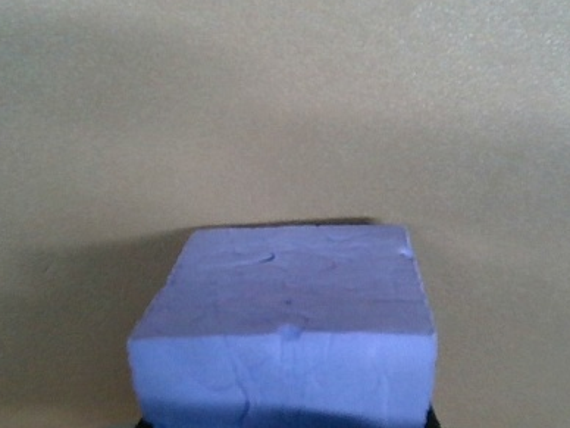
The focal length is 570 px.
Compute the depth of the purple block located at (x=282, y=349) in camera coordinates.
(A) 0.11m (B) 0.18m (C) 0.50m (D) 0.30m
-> A
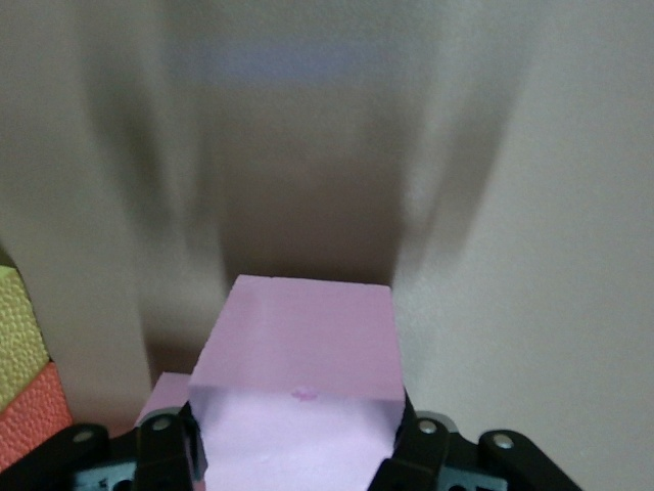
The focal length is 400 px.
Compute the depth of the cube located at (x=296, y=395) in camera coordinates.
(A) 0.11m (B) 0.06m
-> A
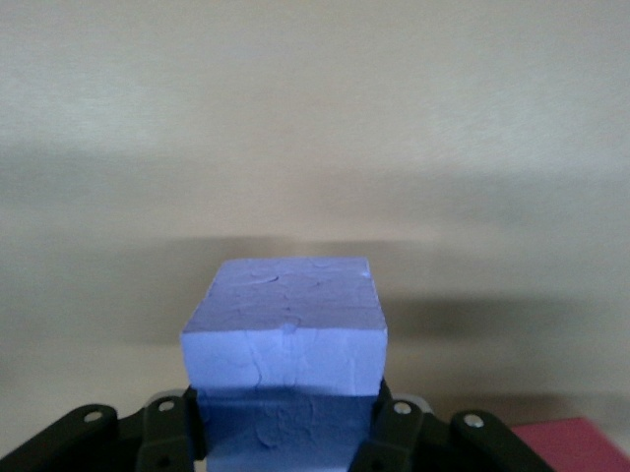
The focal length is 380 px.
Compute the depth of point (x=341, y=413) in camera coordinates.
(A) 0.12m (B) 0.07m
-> A
